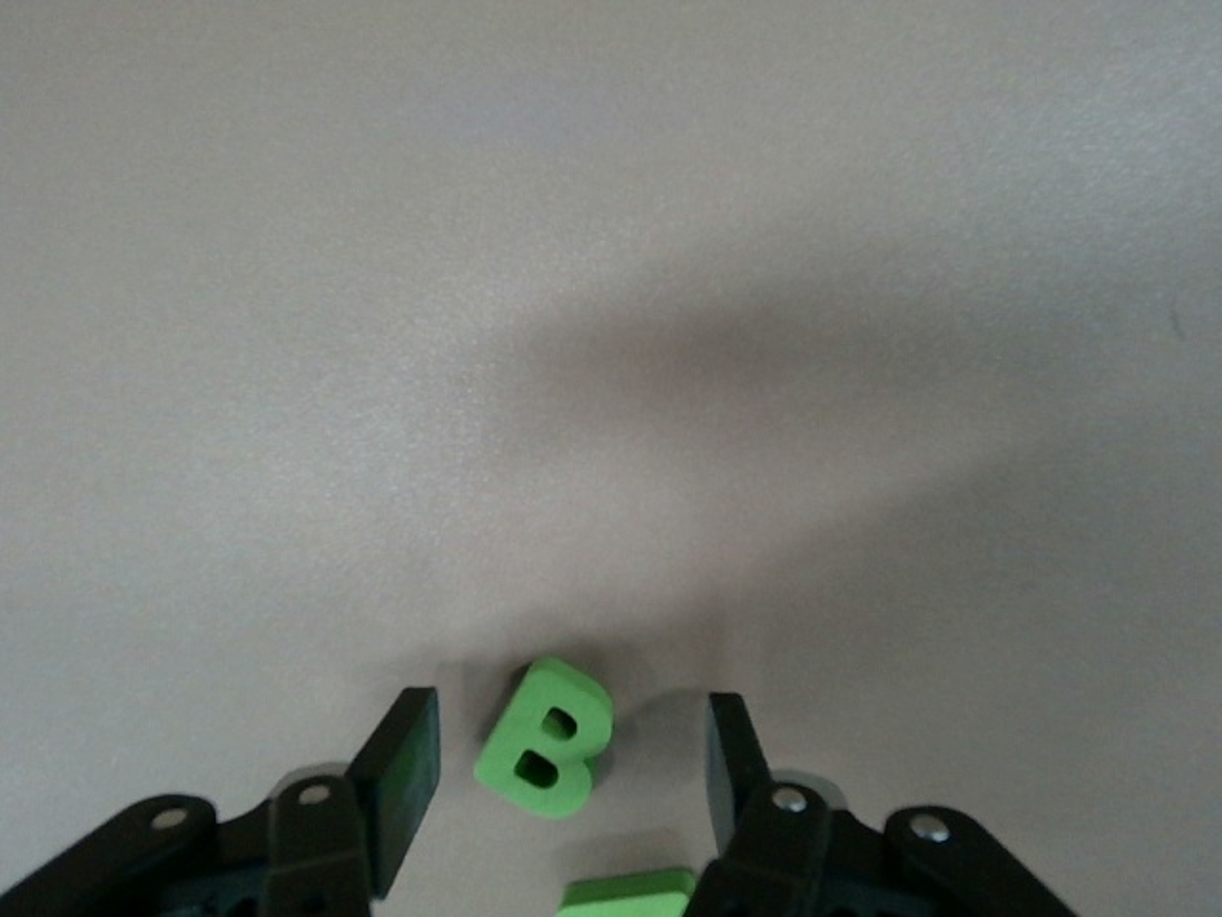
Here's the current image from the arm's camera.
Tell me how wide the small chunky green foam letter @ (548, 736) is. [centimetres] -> 2
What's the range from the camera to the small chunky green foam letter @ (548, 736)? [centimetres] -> 16
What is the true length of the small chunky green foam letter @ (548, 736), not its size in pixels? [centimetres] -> 3
